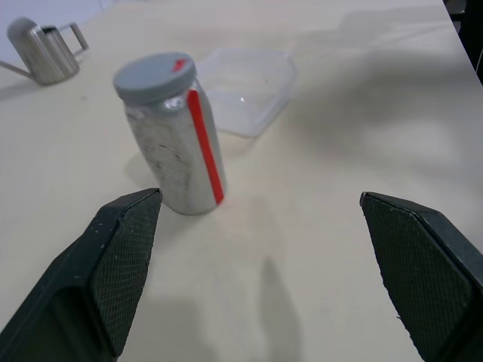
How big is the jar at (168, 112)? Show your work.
Actual span ≈ 12.2 cm
Edges: (146, 56), (208, 211)
Span in pixels = √((208 − 146)² + (211 − 56)²) = 167 px
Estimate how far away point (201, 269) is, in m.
0.204
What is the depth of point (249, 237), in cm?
21.7
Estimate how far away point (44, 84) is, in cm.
50.9
